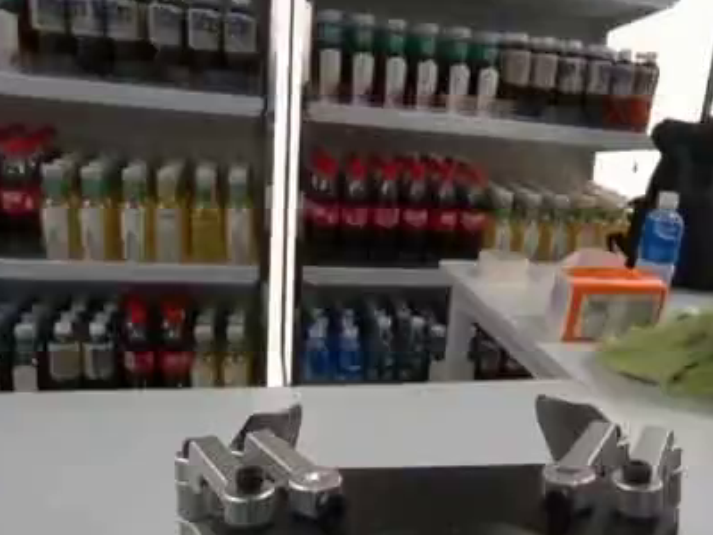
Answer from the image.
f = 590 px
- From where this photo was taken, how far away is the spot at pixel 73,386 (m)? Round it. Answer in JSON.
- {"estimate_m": 1.3}
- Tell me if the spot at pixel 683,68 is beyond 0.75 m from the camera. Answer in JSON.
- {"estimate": true}
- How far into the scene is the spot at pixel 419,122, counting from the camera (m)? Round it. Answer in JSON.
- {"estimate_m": 1.3}
